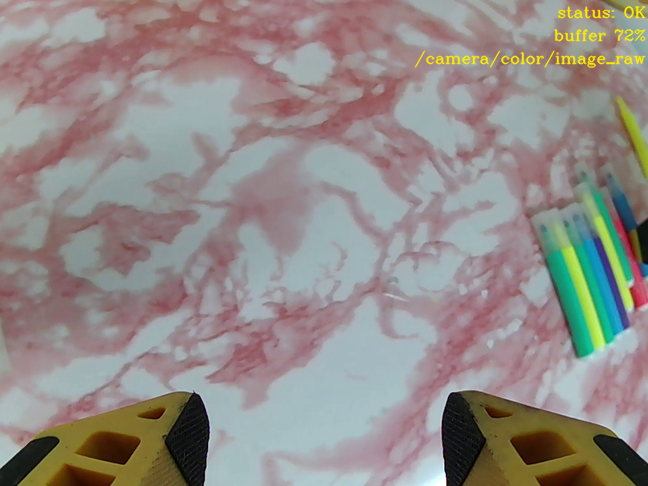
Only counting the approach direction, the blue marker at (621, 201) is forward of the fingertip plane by 26.1 cm.
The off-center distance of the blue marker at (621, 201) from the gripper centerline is 32.4 cm to the right.
